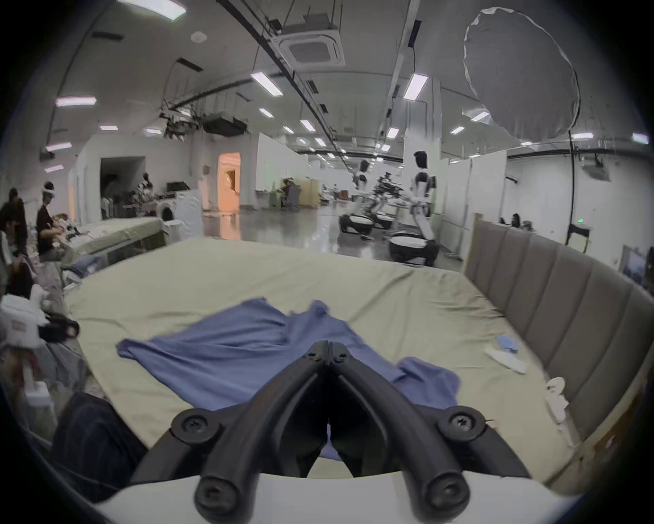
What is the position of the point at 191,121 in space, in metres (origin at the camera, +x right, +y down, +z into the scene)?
(-4.834, -5.011, 4.553)

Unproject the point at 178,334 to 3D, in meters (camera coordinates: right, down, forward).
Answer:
(-0.385, 0.186, 0.386)

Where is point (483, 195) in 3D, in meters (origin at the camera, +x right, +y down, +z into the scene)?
(2.252, -0.956, 2.093)

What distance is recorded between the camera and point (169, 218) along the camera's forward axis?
2194 millimetres

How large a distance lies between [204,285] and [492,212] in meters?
3.003

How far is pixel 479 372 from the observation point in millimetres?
334

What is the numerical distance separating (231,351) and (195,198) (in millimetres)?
3027

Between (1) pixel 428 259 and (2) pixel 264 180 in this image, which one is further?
(2) pixel 264 180

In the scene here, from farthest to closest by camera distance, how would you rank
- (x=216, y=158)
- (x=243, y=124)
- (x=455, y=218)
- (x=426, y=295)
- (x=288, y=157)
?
(x=288, y=157) > (x=216, y=158) > (x=243, y=124) > (x=455, y=218) > (x=426, y=295)

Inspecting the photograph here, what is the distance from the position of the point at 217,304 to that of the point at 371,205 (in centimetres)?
505.8

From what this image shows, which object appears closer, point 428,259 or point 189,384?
point 189,384

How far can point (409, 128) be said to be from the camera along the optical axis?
4.648 metres

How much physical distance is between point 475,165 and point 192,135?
8978 mm

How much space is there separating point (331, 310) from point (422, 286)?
472 mm

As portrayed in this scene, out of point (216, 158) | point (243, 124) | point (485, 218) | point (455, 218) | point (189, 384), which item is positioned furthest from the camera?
point (216, 158)

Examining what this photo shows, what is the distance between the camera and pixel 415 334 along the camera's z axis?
19.53 inches

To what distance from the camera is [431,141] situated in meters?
4.563

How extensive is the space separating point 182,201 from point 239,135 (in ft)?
18.681

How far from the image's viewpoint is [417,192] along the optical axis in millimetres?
2179

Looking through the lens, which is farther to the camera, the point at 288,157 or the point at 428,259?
the point at 288,157

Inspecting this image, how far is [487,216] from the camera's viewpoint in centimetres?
200.6

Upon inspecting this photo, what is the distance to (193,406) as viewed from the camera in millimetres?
225

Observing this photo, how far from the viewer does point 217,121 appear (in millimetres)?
4628
